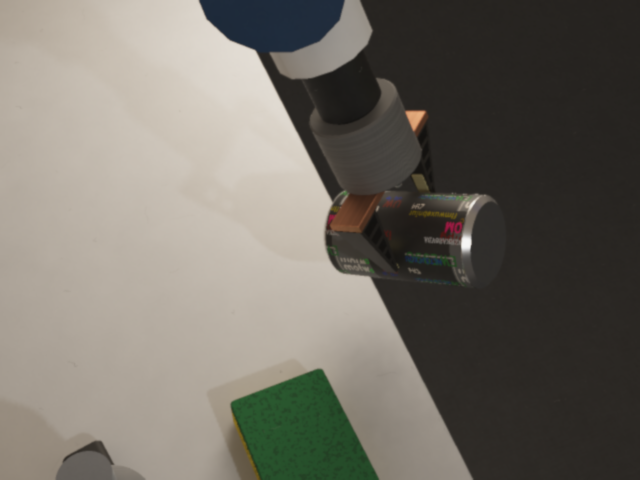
1. Depth order question: does the can near column 429, row 239 come after the spot at column 316, row 33 going away from the camera?
Yes.
2. How far does the camera sit from the spot at column 280, row 57 (mm)? Roughly is fine. Digits only.
531
3. From the camera's point of view, is the spot at column 62, row 87 more than 400 millimetres away?
Yes.
4. Distance of the spot at column 78, row 385 from the lens (mm)? Roughly is fine. Digits only.
688
5. Which is farther out, the spot at column 238, row 329 or the spot at column 370, row 120?
spot at column 238, row 329
